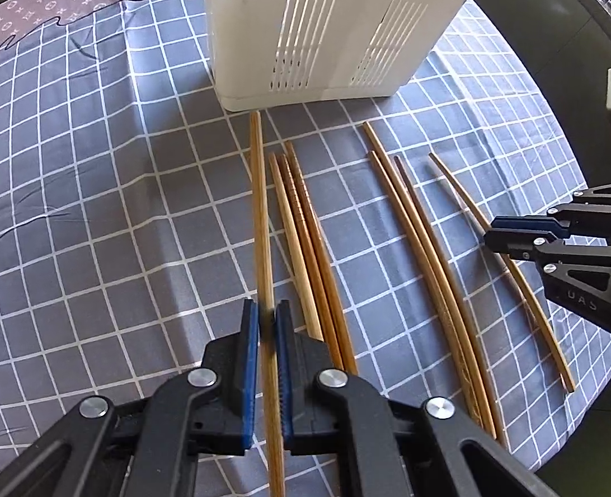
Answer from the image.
Prompt: In this picture, how far from the camera is the white slotted utensil holder at column 341, row 1?
[A] 0.263 meters
[B] 0.126 meters
Response: [B]

Prompt: Range to the surface at column 96, row 71?
[A] 0.122 meters
[B] 0.190 meters
[C] 0.297 meters
[D] 0.078 meters
Response: [B]

Prompt: Tell me how far into the scene the surface at column 201, row 169 sits, measured from the camera.
[A] 0.191 meters
[B] 0.088 meters
[C] 0.415 meters
[D] 0.903 meters
Response: [A]

Prompt: Distance, the white slotted utensil holder at column 341, row 1 to the grey checked tablecloth at column 72, row 197?
[A] 0.300 meters
[B] 0.183 meters
Response: [B]

